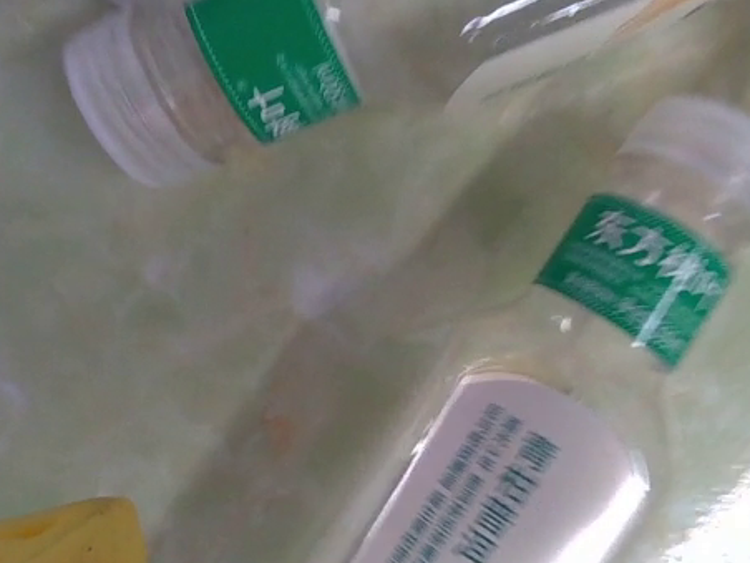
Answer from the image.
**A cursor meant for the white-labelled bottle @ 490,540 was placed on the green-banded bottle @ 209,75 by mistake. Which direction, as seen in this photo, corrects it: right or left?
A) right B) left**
A) right

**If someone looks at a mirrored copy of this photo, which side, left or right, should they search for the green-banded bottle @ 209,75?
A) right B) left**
A) right

